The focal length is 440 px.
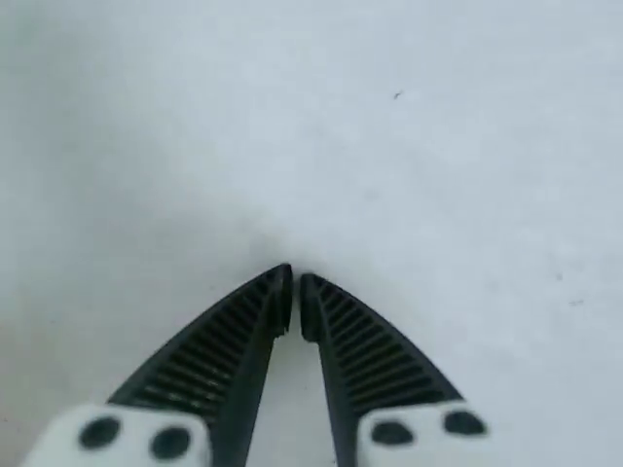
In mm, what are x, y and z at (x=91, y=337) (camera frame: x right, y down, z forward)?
(-77, 35, 148)

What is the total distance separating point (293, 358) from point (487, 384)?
0.227ft

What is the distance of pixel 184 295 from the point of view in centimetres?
14.4

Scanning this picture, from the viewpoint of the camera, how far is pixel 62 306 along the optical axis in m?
0.146

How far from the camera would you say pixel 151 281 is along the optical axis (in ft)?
0.469

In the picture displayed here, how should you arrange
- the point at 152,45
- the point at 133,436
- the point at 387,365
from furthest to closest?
the point at 152,45 → the point at 387,365 → the point at 133,436

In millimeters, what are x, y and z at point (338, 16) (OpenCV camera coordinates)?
(5, -62, 126)

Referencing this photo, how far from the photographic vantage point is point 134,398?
86mm

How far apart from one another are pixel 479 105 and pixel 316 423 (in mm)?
121

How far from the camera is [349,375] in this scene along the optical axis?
0.308ft

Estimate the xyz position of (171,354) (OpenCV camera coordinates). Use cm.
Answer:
(-3.2, 2.6, 9.5)

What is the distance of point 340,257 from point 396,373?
0.184ft

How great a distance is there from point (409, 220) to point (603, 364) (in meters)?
0.088

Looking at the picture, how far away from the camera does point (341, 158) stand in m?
0.136

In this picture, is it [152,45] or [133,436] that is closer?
[133,436]

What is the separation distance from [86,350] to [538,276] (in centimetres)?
15.4

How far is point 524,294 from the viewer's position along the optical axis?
0.485 feet

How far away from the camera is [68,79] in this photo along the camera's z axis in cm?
12.7

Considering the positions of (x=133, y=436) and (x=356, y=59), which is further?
(x=356, y=59)

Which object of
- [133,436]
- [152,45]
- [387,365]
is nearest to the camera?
[133,436]

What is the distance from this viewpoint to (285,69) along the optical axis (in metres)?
0.129

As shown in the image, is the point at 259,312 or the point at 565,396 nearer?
the point at 259,312

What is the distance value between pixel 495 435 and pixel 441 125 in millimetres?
90
